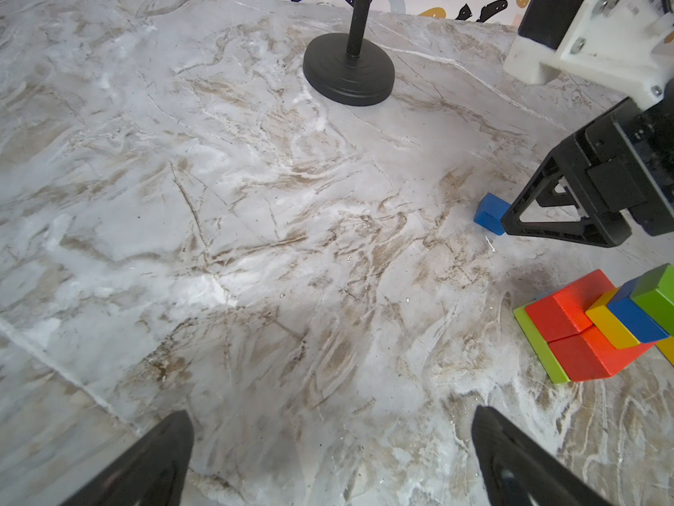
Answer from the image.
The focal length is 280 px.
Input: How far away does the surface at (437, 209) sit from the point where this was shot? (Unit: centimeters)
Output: 29.1 cm
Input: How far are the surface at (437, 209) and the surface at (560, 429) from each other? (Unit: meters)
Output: 0.195 m
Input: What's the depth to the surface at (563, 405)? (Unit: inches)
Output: 8.7 in
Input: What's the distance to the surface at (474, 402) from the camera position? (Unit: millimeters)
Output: 209 mm
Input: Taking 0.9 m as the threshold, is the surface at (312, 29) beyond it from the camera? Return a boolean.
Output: False
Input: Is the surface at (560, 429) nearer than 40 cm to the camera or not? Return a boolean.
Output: True
